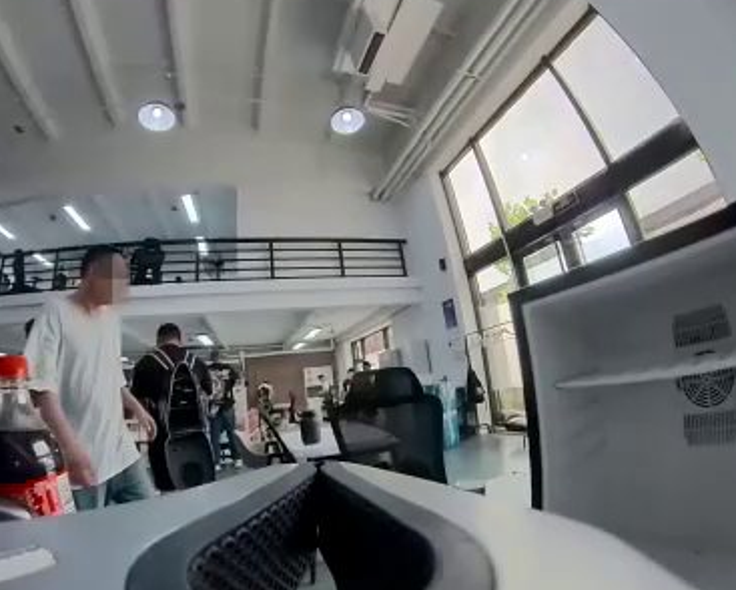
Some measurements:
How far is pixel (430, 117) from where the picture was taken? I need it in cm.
I'd say 440.0cm.
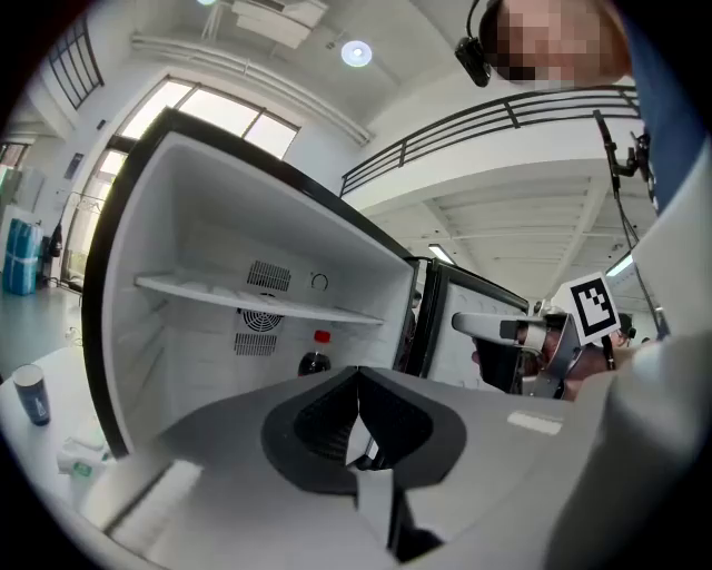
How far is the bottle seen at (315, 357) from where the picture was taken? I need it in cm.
I'd say 29.5cm.
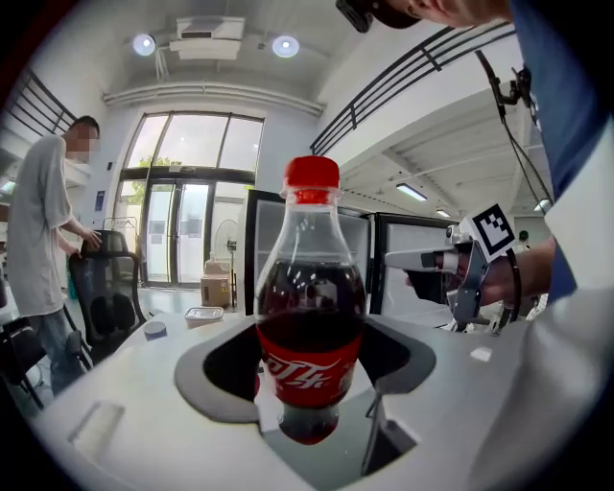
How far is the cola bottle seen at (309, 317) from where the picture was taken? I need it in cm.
I'd say 6.7cm.
